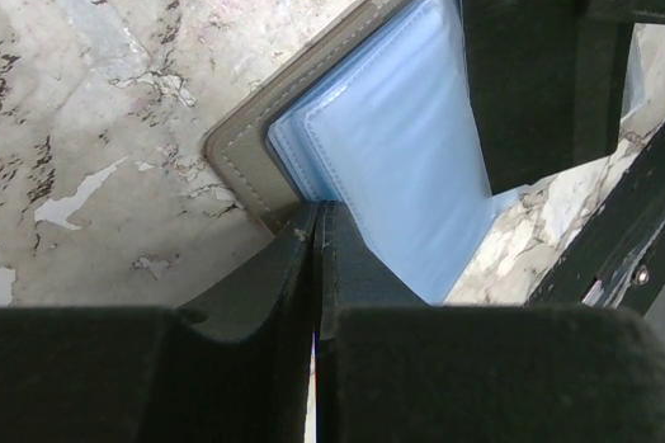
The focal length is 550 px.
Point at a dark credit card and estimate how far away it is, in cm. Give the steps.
Position in the image: (533, 69)
Opposite edges: (466, 71), (627, 52)
Size in the image = √((627 - 466)² + (71 - 52)²) = 162 px
Real size ≈ 5.3 cm
Distance from the camera = focal length × real size / size in the image = 550 × 5.3 / 162 = 18.0 cm
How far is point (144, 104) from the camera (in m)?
0.118
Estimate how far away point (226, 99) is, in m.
0.130
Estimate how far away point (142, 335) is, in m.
0.033
